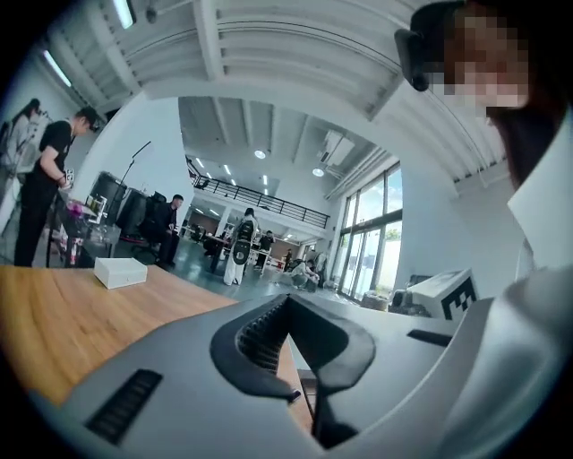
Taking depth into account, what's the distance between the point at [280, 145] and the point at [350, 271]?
21.7 ft.
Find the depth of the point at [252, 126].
18.2 ft.
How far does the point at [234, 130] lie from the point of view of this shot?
19.2 ft.
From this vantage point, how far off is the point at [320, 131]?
16.0 ft.
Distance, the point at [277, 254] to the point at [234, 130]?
22.8 ft.
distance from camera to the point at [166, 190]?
10.3 ft.
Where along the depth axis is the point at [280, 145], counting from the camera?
20.6 ft.
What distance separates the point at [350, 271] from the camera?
15.3 ft.
